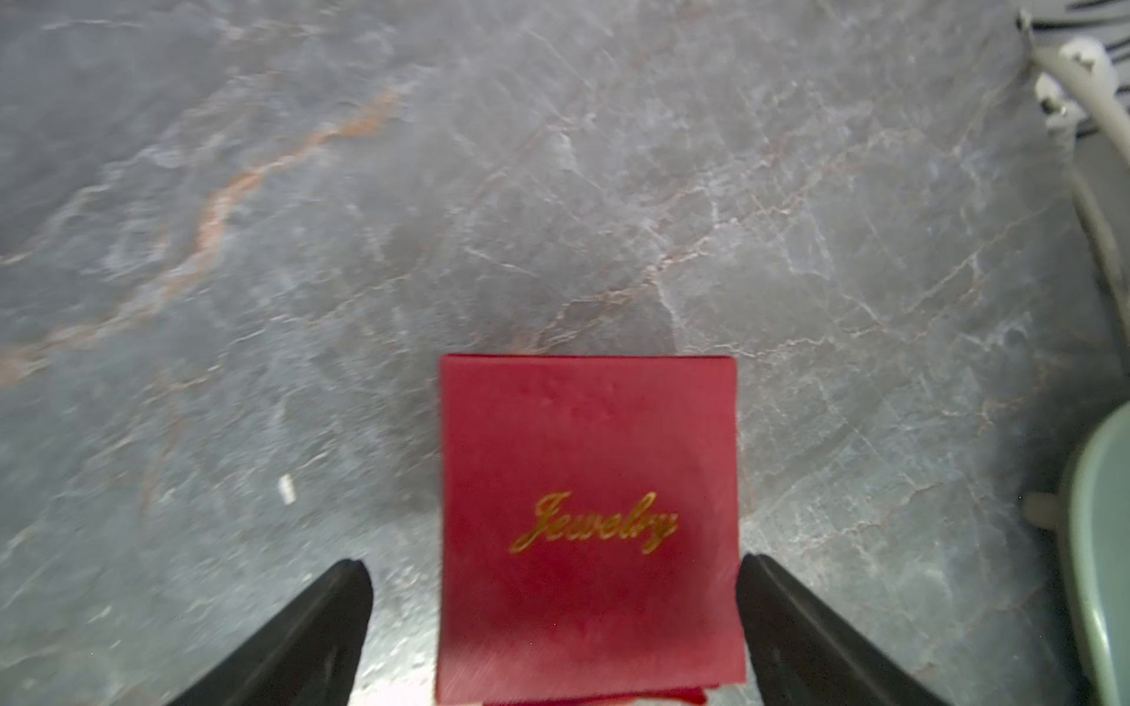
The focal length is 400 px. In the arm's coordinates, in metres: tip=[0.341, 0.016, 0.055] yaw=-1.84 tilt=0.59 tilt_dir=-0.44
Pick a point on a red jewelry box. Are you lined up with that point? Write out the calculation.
Red jewelry box: pixel (590, 449)
Going straight down, the gripper lands at: (550, 553)
Offset right in the image ≈ 0.011 m
Offset up in the image ≈ 0.027 m
Image right, in the arm's axes = (cos(yaw), sin(yaw)) = (cos(-1.84), sin(-1.84)) = (-0.266, -0.964)
Image up, in the arm's axes = (-sin(yaw), cos(yaw)) = (0.964, -0.266)
Move = offset right * image right + offset up * image up = 0.011 * (-0.266, -0.964) + 0.027 * (0.964, -0.266) = (0.023, -0.018) m
Target = tip + move = (0.341, 0.016) + (0.023, -0.018) = (0.364, -0.002) m
Distance to move = sqrt(0.023^2 + (-0.018)^2) = 0.029 m
Lined up (within 0.02 m)? 0.029 >= 0.02, so no
